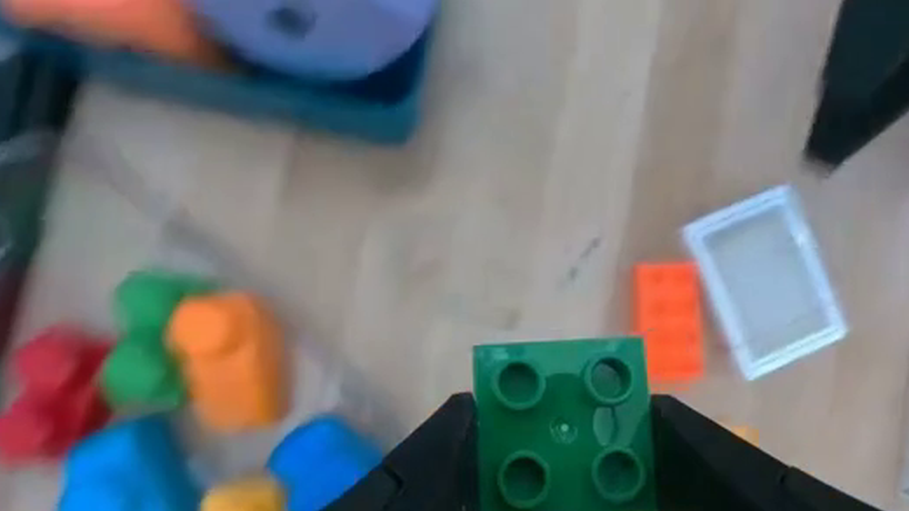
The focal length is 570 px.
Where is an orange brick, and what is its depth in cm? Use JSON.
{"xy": [669, 304], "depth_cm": 29.3}
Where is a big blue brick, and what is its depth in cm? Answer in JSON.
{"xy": [133, 492], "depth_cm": 23.7}
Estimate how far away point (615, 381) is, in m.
0.099
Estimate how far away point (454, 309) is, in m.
0.301
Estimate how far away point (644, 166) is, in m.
0.319
